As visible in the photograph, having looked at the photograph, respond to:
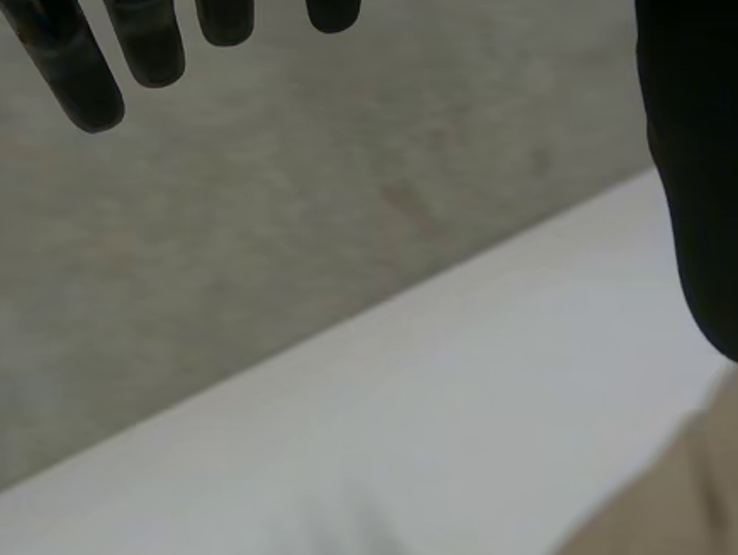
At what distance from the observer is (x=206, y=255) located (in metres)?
0.734

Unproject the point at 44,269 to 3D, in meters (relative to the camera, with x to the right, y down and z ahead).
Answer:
(-0.341, -0.009, 0.691)

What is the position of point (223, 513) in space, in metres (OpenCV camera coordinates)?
(-0.108, 0.175, 0.488)

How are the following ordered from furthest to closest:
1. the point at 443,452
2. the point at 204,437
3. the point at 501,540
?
the point at 204,437
the point at 443,452
the point at 501,540

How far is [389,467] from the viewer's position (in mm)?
460

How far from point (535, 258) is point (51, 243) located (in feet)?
1.689

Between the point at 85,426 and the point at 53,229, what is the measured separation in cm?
22.1

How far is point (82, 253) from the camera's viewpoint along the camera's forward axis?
69.8 cm

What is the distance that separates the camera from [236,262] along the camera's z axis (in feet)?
2.442

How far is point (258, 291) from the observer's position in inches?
29.83

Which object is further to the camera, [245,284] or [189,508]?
[245,284]

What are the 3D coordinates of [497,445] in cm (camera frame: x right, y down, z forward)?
(8.4, 11.0, 43.6)

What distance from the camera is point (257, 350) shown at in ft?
2.517

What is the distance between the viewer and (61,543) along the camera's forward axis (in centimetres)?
54.5

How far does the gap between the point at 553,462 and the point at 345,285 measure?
421 mm

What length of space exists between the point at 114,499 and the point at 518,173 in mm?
573

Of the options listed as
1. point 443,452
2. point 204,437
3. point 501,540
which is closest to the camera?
point 501,540

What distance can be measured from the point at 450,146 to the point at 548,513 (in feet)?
1.681

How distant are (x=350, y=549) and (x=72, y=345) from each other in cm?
45.3

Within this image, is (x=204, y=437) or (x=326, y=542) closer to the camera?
(x=326, y=542)

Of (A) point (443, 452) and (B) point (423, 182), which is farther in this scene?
(B) point (423, 182)

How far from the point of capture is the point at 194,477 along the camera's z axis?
0.562m

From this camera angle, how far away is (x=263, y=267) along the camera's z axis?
2.474ft
